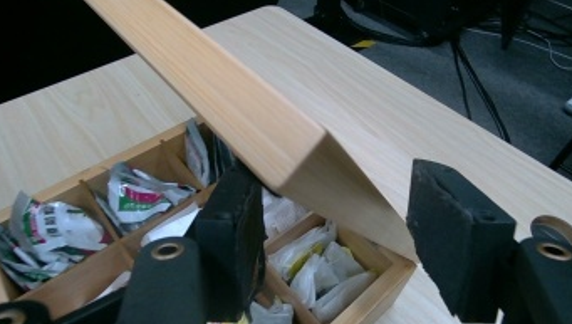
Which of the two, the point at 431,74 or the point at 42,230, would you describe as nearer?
the point at 42,230

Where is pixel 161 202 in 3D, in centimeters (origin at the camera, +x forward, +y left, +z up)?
(28.6, 9.6, -3.1)

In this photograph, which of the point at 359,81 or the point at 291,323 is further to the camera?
the point at 359,81

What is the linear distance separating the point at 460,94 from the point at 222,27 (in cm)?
120.9

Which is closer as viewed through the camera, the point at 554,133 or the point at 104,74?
the point at 104,74

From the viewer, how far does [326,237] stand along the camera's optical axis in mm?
280

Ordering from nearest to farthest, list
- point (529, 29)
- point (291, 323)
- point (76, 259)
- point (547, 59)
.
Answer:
point (291, 323) < point (76, 259) < point (547, 59) < point (529, 29)

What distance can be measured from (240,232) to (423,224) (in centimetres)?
4.7

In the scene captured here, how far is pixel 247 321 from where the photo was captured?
0.770ft

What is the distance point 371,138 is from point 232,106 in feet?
1.236

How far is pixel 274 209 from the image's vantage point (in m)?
0.291

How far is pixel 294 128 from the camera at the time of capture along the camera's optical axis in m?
0.068

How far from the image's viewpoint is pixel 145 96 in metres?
0.479

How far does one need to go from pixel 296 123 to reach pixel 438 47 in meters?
1.860

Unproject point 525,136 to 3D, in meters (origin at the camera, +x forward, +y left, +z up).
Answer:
(1.315, -0.901, 0.095)

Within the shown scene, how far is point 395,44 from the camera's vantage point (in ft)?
5.618

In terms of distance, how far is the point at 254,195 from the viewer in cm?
8.5

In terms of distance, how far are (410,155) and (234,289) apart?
0.377 m

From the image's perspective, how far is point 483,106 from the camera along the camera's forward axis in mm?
1425

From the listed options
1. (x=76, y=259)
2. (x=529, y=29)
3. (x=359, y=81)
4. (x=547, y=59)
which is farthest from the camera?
(x=529, y=29)

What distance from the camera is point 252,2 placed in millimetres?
1104

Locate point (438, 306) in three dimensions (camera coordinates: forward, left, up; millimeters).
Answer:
(302, -130, -123)

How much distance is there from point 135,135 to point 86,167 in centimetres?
6.2
